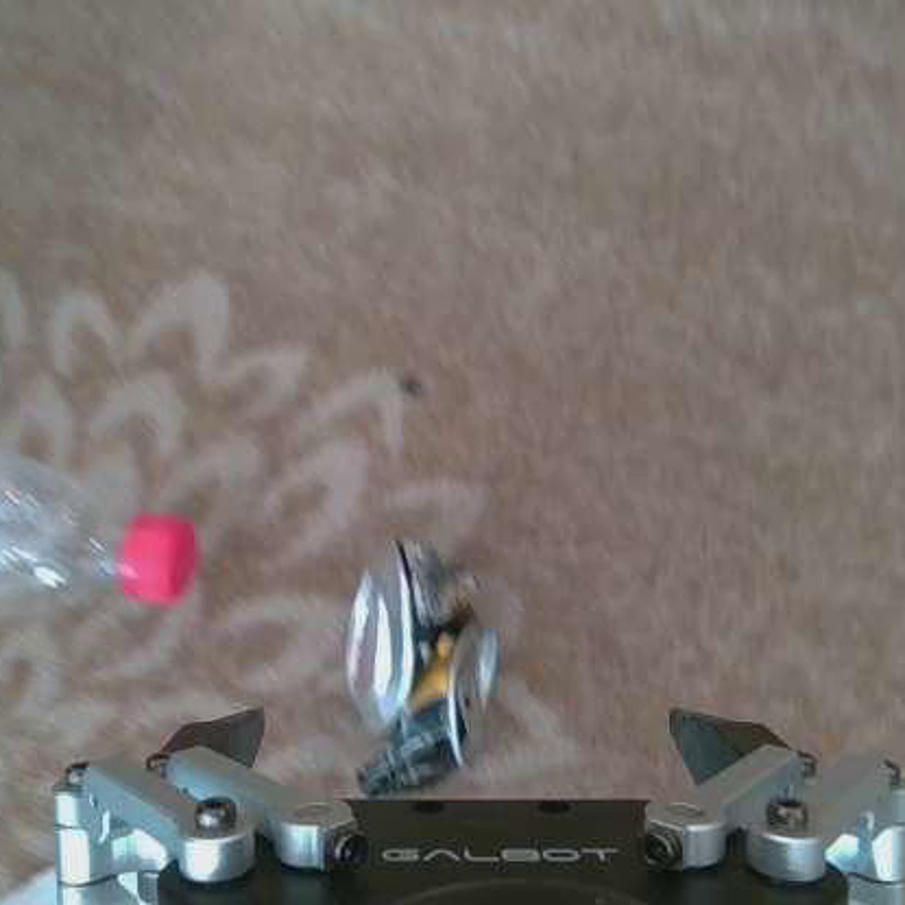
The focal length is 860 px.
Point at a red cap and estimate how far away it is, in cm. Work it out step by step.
Pixel: (155, 557)
Edges: (157, 515), (157, 602)
Span in pixels = 602 - 515 = 87 px
Real span ≈ 3.1 cm
Distance from the camera = focal length × real span / span in pixels = 860 × 3.1 / 87 = 30.6 cm
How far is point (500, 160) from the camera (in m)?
0.406
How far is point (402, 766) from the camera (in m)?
0.284
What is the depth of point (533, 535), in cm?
34.6
